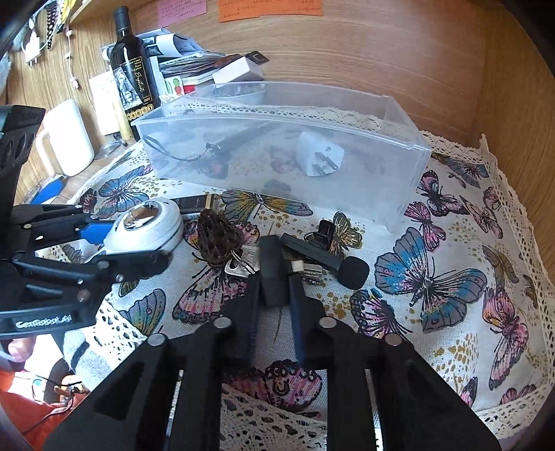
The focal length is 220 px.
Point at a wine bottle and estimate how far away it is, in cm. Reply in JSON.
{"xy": [134, 73], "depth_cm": 22.9}
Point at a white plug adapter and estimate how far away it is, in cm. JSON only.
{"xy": [319, 156], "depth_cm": 13.7}
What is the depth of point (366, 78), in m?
0.286
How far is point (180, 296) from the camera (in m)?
0.124
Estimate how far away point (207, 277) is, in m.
0.134
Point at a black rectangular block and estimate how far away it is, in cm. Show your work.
Location: (273, 274)
Opposite edges: (258, 271), (289, 271)
Span in pixels = 289 - 258 = 31 px
Actual span ~ 1.7 cm
Depth = focal length * actual span / span in pixels = 220 * 1.7 / 31 = 12.1 cm
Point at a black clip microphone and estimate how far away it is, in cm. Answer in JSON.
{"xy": [333, 260], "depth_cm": 12.2}
